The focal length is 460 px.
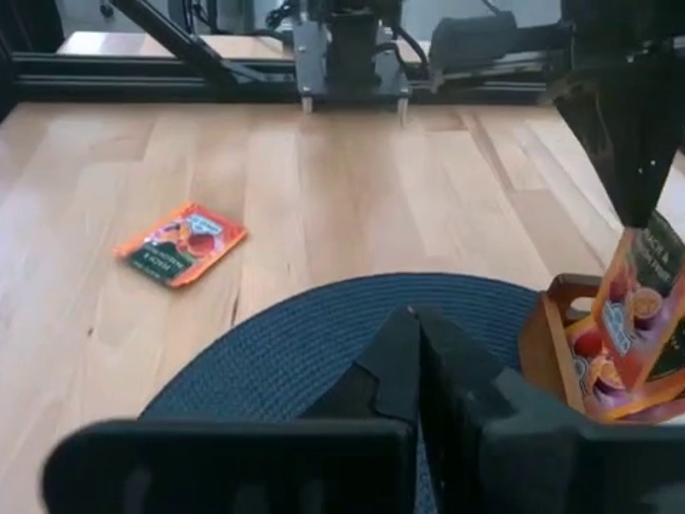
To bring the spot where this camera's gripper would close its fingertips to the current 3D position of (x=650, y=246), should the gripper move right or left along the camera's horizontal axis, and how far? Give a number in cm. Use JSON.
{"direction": "right", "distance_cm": 12.4}

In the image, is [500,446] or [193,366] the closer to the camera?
[500,446]

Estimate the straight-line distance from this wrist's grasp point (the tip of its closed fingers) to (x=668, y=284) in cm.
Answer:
15.0

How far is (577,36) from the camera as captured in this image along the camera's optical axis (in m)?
0.188

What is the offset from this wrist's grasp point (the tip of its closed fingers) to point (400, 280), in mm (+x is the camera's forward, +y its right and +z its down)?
(231, 25, -1)

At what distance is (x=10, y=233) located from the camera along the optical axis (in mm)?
361

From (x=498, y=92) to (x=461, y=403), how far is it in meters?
0.544

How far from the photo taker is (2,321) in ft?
1.002

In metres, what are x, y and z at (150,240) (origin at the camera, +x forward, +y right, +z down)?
(0.355, -0.142, -0.012)

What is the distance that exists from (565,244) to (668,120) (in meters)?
0.194

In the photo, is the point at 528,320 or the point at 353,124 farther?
the point at 353,124

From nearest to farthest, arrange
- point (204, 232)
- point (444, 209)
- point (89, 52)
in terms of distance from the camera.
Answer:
point (204, 232), point (444, 209), point (89, 52)

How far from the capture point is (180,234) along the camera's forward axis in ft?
1.179

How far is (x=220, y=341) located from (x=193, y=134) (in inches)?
9.94

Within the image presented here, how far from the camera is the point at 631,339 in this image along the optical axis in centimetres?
21.1

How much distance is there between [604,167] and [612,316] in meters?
0.075

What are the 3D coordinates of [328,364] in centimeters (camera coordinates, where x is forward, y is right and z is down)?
(28.7, -0.8, 6.6)

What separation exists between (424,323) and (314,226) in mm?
291

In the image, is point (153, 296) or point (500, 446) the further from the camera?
point (153, 296)

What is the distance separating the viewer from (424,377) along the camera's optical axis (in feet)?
0.276

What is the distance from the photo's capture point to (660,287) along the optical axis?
19.6 centimetres

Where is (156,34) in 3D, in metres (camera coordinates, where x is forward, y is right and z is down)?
(0.459, -0.180, -0.215)

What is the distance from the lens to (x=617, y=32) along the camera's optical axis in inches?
7.32

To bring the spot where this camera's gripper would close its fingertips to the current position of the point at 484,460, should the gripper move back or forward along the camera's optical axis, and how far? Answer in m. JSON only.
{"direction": "back", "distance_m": 0.049}

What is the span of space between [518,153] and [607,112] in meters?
0.286

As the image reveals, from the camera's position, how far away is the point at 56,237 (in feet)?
1.182

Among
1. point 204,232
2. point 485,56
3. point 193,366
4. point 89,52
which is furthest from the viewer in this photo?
point 89,52
